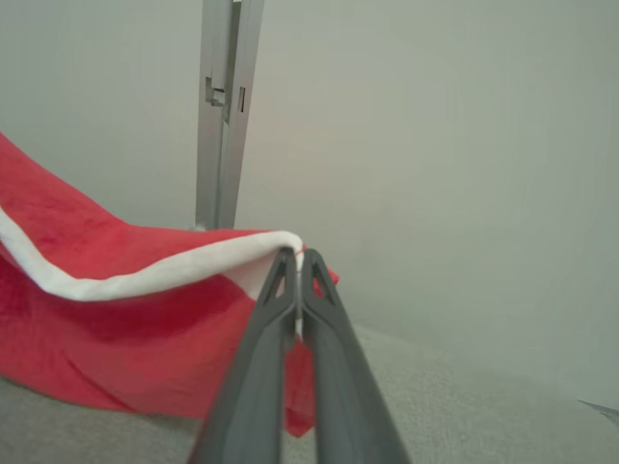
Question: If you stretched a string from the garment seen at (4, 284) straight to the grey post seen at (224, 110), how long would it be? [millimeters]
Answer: about 389 mm

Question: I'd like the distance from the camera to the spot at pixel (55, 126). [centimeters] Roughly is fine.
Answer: about 53 cm

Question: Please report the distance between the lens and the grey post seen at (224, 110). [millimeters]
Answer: about 488 mm

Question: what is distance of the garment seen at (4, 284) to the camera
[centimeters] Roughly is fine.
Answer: about 17 cm

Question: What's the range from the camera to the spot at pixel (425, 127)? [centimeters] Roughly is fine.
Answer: about 45 cm

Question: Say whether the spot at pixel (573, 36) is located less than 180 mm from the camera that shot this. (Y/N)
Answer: N

